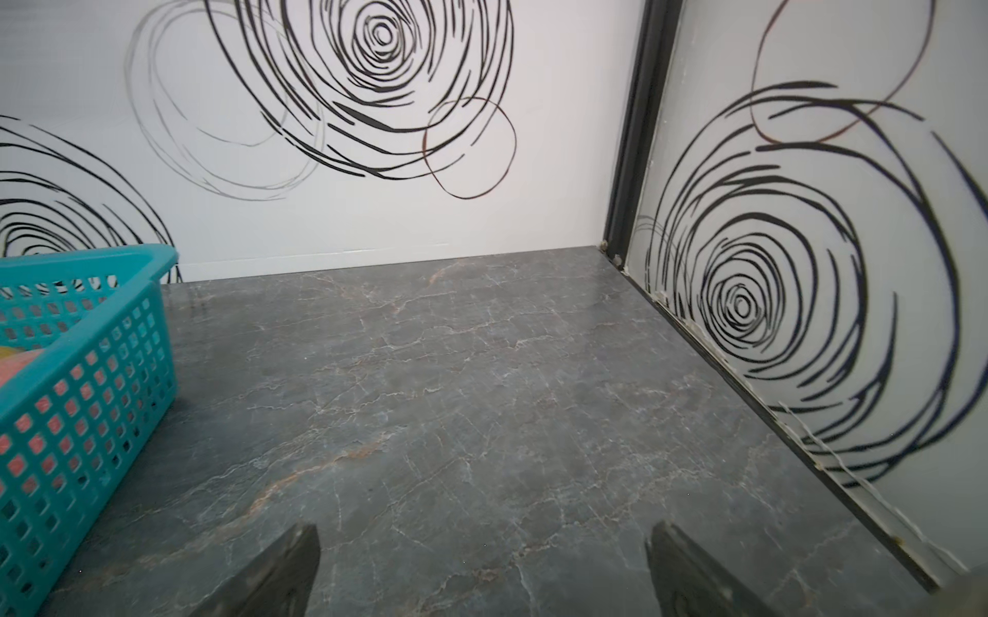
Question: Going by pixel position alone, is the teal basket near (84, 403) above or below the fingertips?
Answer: above

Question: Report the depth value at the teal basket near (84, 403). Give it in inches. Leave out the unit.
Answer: 7

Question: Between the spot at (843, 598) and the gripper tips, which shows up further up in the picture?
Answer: the gripper tips

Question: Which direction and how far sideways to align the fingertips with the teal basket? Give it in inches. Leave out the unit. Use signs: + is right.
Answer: -8

